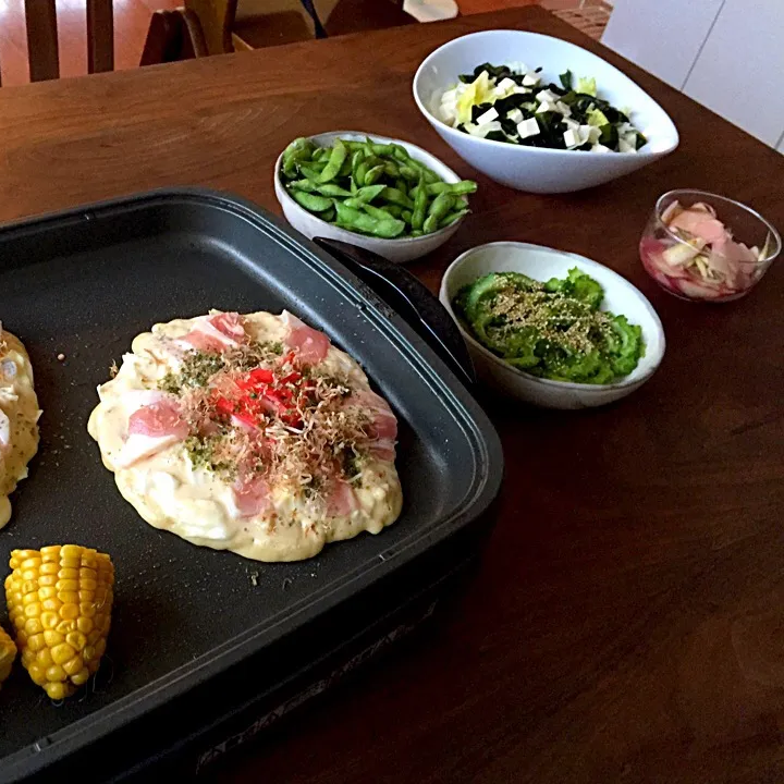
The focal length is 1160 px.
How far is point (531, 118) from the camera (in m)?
0.842
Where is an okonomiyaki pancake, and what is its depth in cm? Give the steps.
Position in the image: (249, 436)
Opposite edges: (99, 388), (400, 486)
Size in pixels = √((400 - 99)² + (486 - 388)²) = 317 px
Actual size ≈ 16.9 cm
Distance from the camera = focal length × actual size / size in pixels = 1160 × 16.9 / 317 = 61.8 cm
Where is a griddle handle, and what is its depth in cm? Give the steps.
Position in the image: (408, 303)
Opposite edges: (317, 237), (474, 368)
Size in pixels = √((474 - 317)² + (368 - 237)²) = 204 px
Actual size ≈ 11.4 cm
Distance from the camera = focal length × actual size / size in pixels = 1160 × 11.4 / 204 = 64.8 cm
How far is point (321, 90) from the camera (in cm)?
93.7
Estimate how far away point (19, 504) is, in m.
0.597
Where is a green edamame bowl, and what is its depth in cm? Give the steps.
Position in the image: (363, 240)
Opposite edges: (276, 187), (461, 222)
Size in pixels = √((461 - 276)² + (222 - 187)²) = 188 px
Actual size ≈ 12.4 cm
Distance from the camera = focal length × actual size / size in pixels = 1160 × 12.4 / 188 = 76.5 cm
